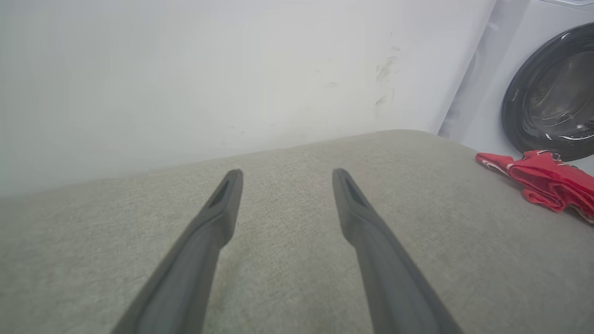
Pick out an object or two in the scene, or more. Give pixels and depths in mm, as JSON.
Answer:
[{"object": "pale wall", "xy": [185, 83], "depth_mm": 375}, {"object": "garment", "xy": [547, 183], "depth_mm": 278}]

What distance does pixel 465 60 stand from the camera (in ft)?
2.57

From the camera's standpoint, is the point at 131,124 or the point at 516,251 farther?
the point at 131,124

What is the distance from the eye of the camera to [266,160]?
302mm

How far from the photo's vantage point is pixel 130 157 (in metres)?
0.38

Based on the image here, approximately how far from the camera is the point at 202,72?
1.252 feet

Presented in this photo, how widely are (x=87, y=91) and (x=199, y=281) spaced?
1.269 feet

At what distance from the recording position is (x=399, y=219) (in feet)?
0.71

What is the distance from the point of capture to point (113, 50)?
0.31 meters

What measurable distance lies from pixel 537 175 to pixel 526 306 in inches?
8.65

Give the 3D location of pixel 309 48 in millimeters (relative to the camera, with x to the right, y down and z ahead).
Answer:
(30, -231, 472)

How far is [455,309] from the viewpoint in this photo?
143 millimetres

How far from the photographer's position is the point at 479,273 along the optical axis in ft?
0.56

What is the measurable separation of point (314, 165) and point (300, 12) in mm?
319

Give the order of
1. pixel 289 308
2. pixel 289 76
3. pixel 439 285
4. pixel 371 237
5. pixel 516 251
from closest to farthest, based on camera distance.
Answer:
pixel 371 237
pixel 289 308
pixel 439 285
pixel 516 251
pixel 289 76

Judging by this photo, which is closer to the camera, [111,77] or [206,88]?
[111,77]

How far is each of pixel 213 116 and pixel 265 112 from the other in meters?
0.11

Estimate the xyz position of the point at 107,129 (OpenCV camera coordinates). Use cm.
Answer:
(-28.9, -4.5, 34.1)
